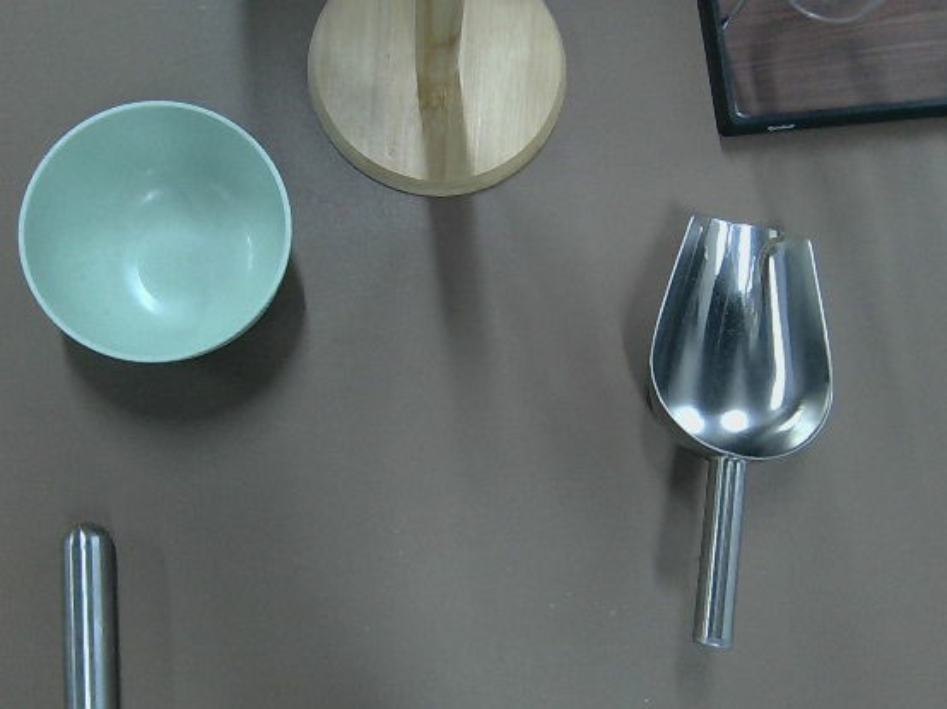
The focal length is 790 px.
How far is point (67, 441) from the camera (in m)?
0.436
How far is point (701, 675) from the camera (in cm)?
43.4
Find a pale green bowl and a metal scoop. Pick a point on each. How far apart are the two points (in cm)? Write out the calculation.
Pale green bowl: at (158, 229), depth ≈ 44.3 cm
Metal scoop: at (739, 351), depth ≈ 43.2 cm
Gap across the image ≈ 32.9 cm
Depth gap = 44.3 − 43.2 = 1.1 cm
Straight-line distance = √(gap across the image² + depth gap²) = √(32.9² + 1.1²) = 32.9 cm
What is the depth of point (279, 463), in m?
0.439
